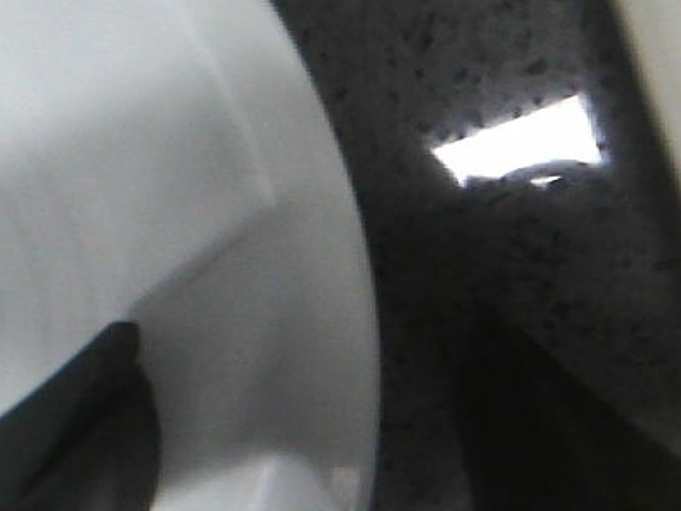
Give me the range from the camera to pixel (396, 269). Give it in meters. Leave out the unit. Answer: 0.119
Camera distance of pixel (145, 367)? Give it in meters. Leave out the unit. Answer: 0.119
Compute the depth of pixel (525, 92) in camera coordinates. Give it in meters. Leave out the unit. Answer: 0.111
Please compute the straight-line distance between pixel (350, 420) and pixel (503, 477). Give it in meters. Leave out the unit. Answer: 0.025
does the camera sit more than 0.18 metres from pixel (265, 90) Answer: no
Estimate the camera's range to pixel (56, 121). Give it in meters. Leave out the unit. Answer: 0.112
